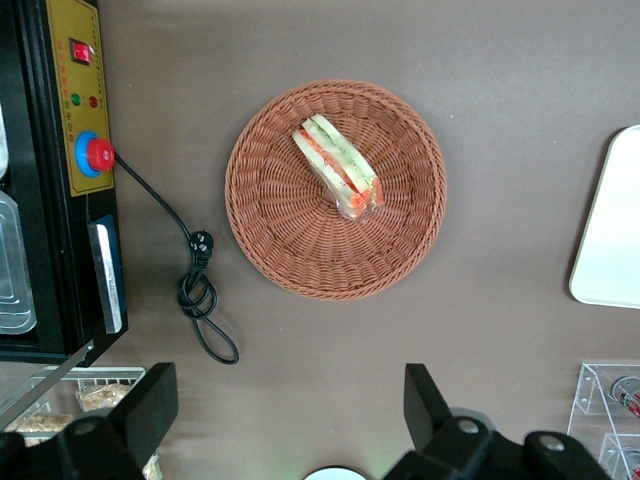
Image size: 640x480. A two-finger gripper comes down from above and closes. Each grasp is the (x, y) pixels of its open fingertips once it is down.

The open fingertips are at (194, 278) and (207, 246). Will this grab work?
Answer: No

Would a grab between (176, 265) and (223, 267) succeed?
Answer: Yes

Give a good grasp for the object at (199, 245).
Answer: [[180, 268], [214, 270]]

